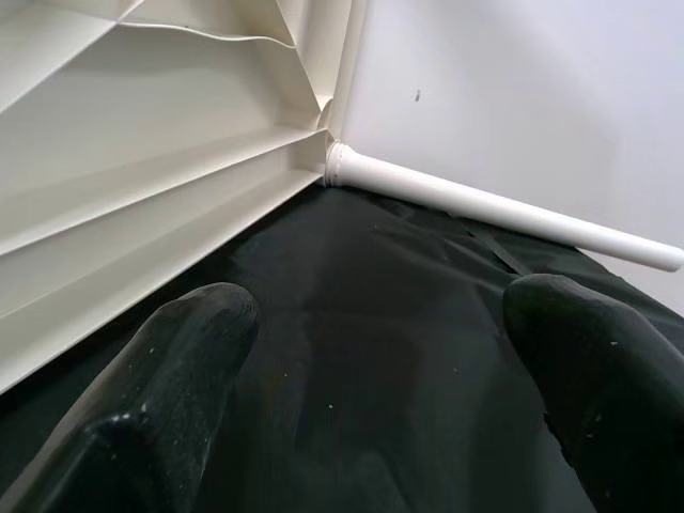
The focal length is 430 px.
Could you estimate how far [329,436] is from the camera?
177 mm

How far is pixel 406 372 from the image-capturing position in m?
0.226

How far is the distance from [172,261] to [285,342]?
0.272 feet

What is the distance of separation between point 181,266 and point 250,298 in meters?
0.172

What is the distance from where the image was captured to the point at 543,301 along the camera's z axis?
0.086m

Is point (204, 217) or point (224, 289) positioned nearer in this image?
point (224, 289)

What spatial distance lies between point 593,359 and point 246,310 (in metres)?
0.066

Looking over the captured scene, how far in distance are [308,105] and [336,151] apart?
105mm

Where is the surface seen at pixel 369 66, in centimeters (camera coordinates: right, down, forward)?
(3.3, -21.9, 51.0)

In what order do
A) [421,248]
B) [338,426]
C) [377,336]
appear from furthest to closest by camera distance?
[421,248]
[377,336]
[338,426]

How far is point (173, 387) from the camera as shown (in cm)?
6.3

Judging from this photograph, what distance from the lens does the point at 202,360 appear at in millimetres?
72

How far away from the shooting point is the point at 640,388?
60 mm

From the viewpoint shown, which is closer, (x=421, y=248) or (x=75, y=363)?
(x=75, y=363)

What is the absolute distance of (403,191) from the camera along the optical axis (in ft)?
1.525

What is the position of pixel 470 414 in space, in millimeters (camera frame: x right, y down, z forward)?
(61, 77, 204)

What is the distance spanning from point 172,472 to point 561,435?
6.6 cm

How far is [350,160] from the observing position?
1.534 ft

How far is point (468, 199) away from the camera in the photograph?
0.453m

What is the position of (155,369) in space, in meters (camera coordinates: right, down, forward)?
(-0.027, 0.017, 0.063)

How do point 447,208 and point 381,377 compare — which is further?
point 447,208

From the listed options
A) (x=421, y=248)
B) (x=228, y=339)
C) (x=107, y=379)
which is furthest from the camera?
(x=421, y=248)

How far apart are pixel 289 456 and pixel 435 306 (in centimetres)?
16.3
